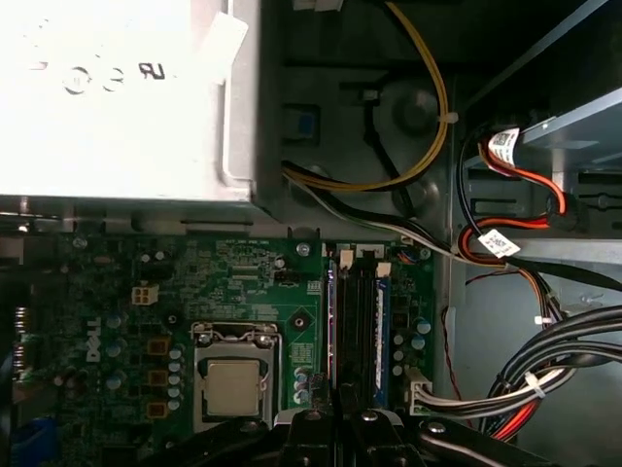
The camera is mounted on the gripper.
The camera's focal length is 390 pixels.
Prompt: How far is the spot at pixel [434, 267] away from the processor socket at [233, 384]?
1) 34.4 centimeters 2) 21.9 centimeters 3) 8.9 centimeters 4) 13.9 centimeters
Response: 4) 13.9 centimeters

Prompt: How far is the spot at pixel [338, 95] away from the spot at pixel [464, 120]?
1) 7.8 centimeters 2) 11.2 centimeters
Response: 1) 7.8 centimeters

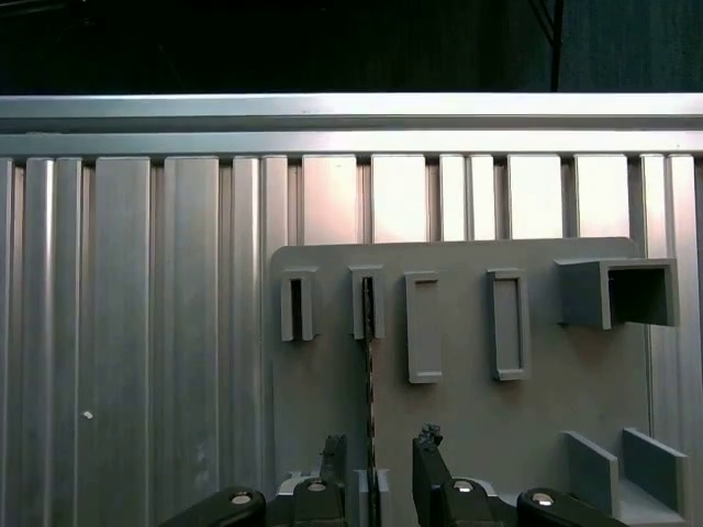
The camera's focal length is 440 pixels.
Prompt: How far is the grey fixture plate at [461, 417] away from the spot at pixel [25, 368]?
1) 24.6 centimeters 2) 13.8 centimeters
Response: 1) 24.6 centimeters

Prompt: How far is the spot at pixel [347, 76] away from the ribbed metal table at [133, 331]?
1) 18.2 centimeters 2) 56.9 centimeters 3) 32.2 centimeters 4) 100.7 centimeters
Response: 4) 100.7 centimeters

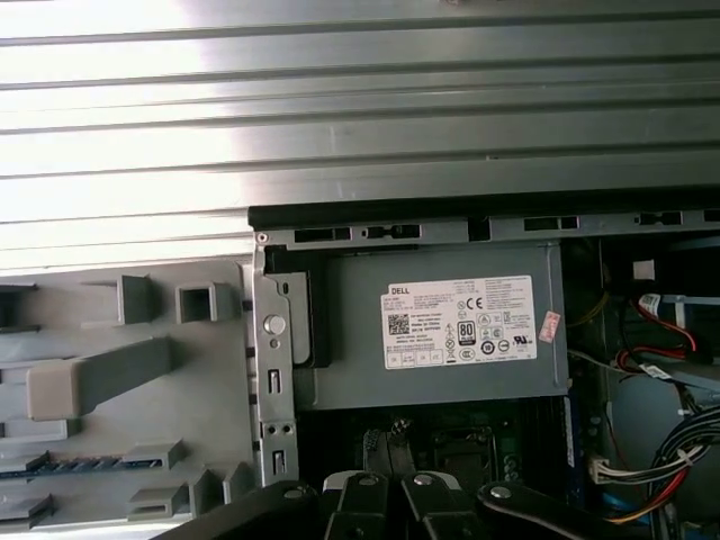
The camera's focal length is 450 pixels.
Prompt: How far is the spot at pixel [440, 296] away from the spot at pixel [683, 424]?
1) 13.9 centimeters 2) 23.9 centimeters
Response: 2) 23.9 centimeters

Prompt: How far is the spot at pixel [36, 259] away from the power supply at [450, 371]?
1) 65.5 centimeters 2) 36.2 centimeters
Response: 2) 36.2 centimeters

